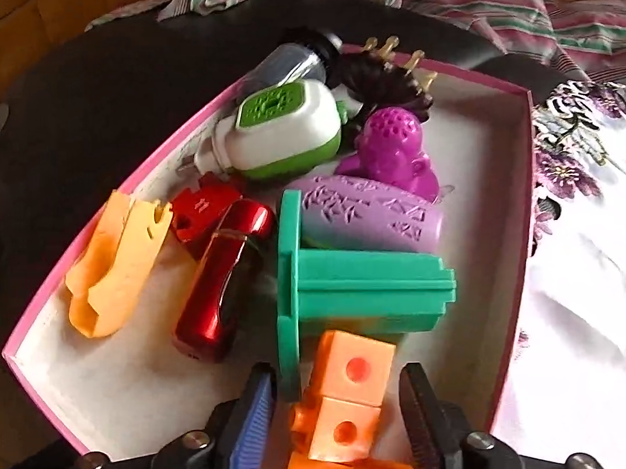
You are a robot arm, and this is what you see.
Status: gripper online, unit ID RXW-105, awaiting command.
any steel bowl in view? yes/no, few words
No, no steel bowl.

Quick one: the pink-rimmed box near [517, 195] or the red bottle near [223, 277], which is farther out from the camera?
The pink-rimmed box is further.

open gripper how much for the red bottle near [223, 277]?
It's about 2.1 cm across.

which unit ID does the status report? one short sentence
The unit ID is RXW-105.

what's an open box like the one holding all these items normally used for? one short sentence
It's normally used to hold and store small items.

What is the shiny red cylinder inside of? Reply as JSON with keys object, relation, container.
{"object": "shiny red cylinder", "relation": "in", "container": "pink-rimmed box"}

